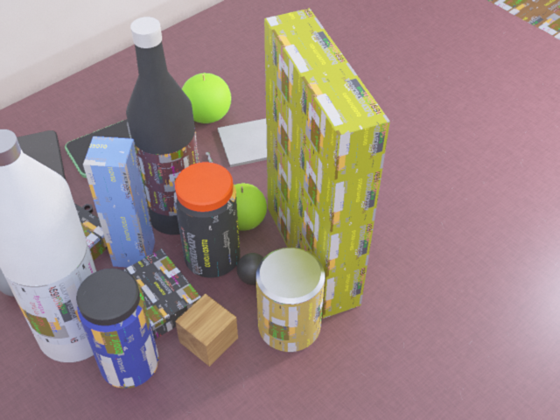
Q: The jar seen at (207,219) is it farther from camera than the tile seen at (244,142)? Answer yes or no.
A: No.
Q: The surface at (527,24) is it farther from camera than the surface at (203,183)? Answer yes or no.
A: Yes.
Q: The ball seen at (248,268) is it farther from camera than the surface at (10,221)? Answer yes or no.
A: Yes.
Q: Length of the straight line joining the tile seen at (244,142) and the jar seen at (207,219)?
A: 268 mm.
